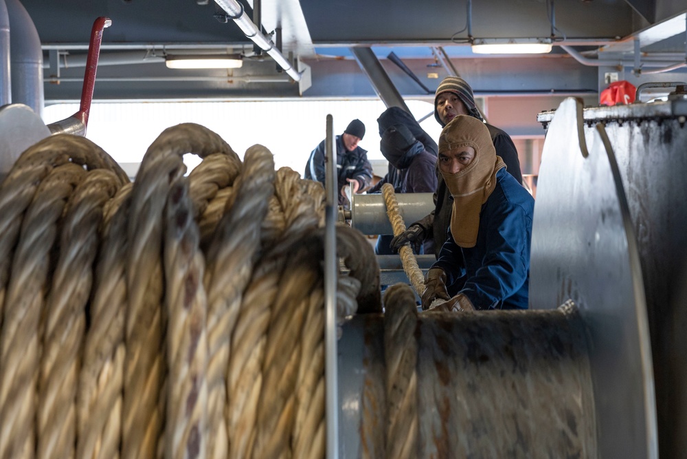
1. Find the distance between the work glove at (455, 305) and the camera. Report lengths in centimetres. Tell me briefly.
That's 494 centimeters.
